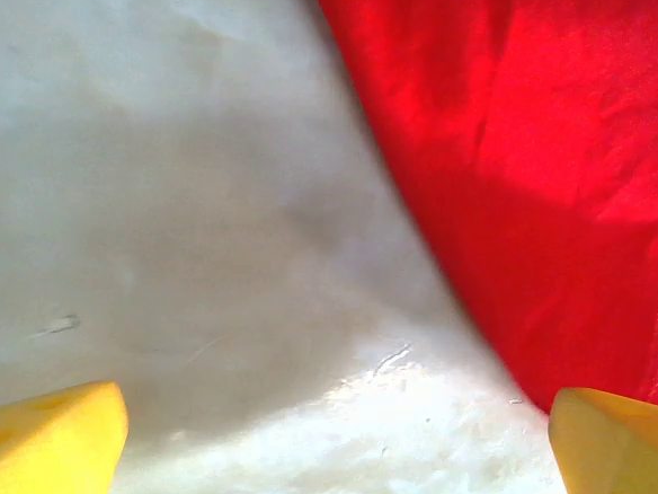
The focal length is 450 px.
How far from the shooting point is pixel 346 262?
12.3cm

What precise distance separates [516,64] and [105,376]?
0.14 m

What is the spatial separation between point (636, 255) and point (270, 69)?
14.2 centimetres

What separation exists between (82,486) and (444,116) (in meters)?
0.12

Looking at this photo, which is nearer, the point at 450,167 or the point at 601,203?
the point at 450,167

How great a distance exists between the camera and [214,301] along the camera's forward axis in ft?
0.37

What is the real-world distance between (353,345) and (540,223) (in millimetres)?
73

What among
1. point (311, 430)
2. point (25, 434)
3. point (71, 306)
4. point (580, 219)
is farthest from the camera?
point (580, 219)

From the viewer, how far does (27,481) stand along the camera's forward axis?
0.221 feet

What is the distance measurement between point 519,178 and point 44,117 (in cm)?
12.9

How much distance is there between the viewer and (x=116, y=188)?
0.334 ft

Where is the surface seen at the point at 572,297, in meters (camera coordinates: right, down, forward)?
(0.083, 0.017, 0.149)

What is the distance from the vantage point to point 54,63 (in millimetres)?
96

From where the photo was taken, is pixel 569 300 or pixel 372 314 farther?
pixel 569 300

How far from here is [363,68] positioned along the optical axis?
0.391ft

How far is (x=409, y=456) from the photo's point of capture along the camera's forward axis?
0.14m

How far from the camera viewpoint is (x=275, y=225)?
0.379 feet

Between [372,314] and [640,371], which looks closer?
[372,314]

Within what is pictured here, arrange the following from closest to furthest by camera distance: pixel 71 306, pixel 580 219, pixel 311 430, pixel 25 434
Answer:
1. pixel 25 434
2. pixel 71 306
3. pixel 311 430
4. pixel 580 219

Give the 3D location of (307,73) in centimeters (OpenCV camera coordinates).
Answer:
(-0.6, -4.5, 11.5)

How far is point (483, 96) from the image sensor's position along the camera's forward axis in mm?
131

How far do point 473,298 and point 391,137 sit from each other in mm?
56

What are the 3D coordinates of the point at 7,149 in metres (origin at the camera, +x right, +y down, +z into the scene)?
(-0.069, -0.021, 0.094)
